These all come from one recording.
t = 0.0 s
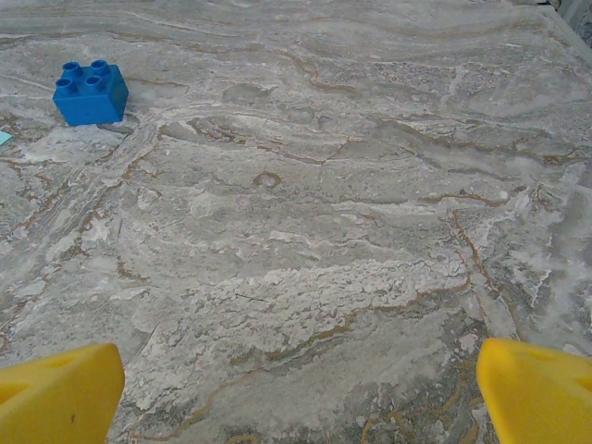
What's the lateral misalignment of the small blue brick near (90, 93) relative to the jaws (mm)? 119 to the left
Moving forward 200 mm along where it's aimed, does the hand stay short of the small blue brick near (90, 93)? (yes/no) No
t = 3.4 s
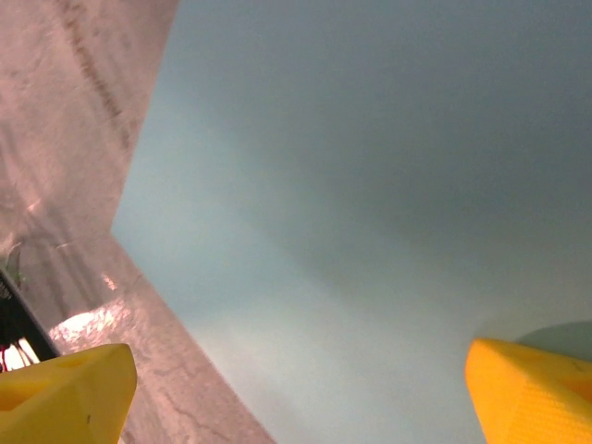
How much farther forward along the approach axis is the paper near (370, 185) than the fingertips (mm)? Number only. 28
